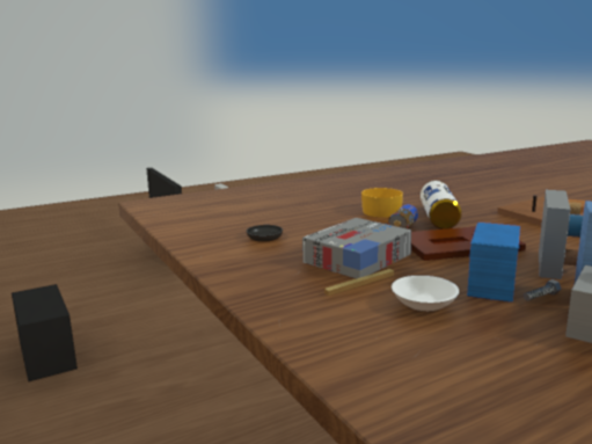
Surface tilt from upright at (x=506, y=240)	89 deg
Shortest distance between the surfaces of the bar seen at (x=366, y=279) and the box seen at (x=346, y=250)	0.6 cm
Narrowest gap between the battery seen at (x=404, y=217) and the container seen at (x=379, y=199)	3.2 cm
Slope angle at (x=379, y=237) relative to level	1 deg
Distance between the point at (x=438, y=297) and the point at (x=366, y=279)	9.6 cm
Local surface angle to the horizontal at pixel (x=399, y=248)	90 deg
